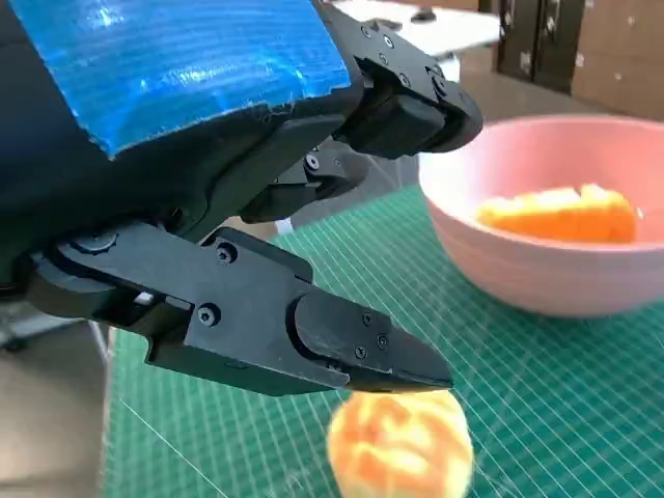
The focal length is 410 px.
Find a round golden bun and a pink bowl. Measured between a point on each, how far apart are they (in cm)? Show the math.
Round golden bun: pixel (403, 447), depth ≈ 19.2 cm
Pink bowl: pixel (520, 269), depth ≈ 23.6 cm
Difference in the image plane ≈ 11.3 cm
Depth difference = 23.6 - 19.2 = 4.4 cm
Straight-line distance = sqrt(difference in the image plane^2 + depth difference^2) = sqrt(11.3^2 + 4.4^2) = 12.1 cm
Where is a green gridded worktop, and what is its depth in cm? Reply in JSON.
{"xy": [582, 405], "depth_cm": 23.6}
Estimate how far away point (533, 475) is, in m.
0.210
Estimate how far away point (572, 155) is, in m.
0.339
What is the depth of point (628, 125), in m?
0.310
